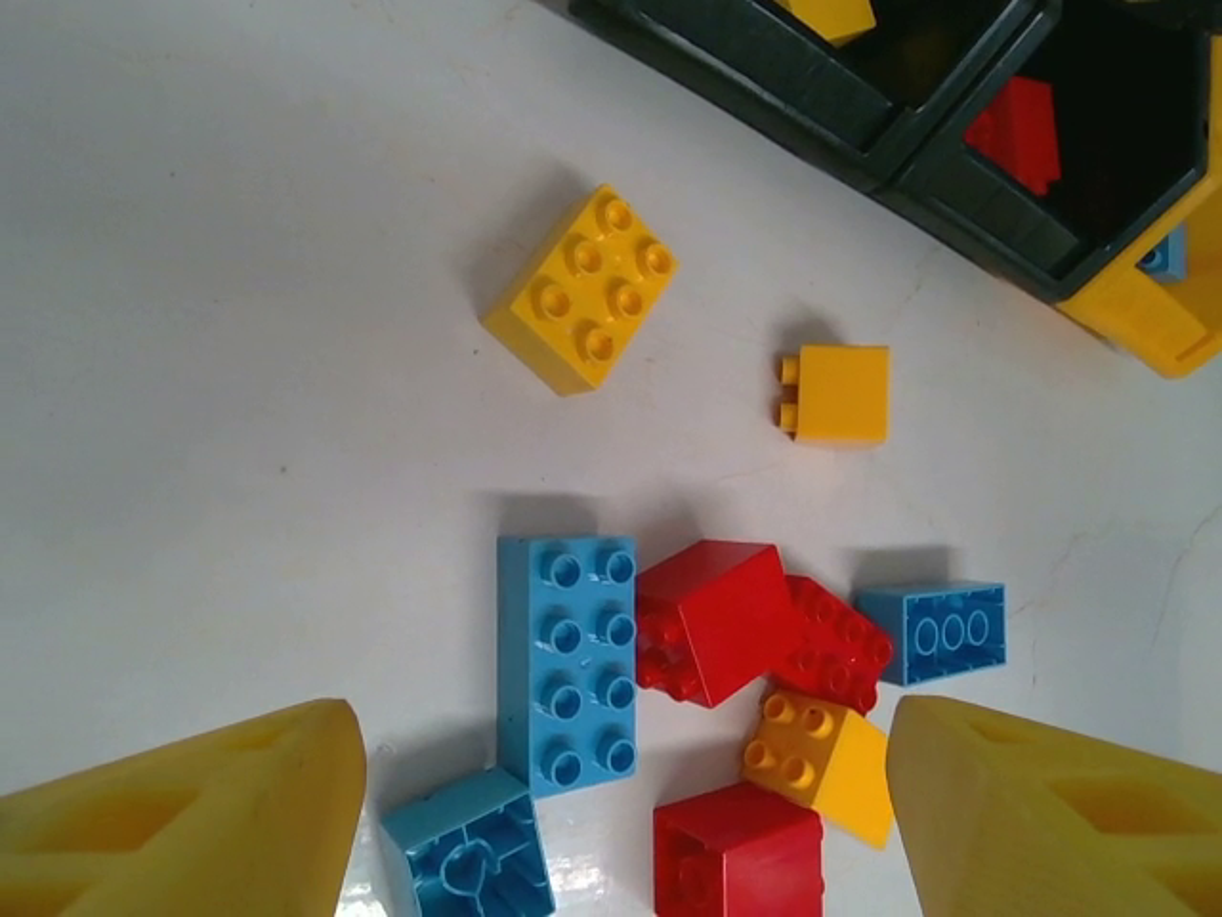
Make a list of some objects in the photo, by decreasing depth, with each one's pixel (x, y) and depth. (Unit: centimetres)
- blue toy brick: [1165, 262], 36.6 cm
- yellow toy brick: [1175, 331], 35.1 cm
- black plastic bin: [1131, 94], 30.0 cm
- red toy brick: [1016, 132], 29.2 cm
- blue toy brick: [936, 631], 26.7 cm
- yellow toy brick: [841, 394], 24.6 cm
- red toy brick: [842, 656], 24.4 cm
- black plastic bin: [858, 109], 22.9 cm
- yellow toy brick: [827, 759], 22.2 cm
- red toy brick: [715, 618], 20.0 cm
- red toy brick: [732, 851], 19.9 cm
- yellow toy brick: [573, 310], 19.0 cm
- blue toy brick: [568, 619], 18.4 cm
- blue toy brick: [472, 847], 17.9 cm

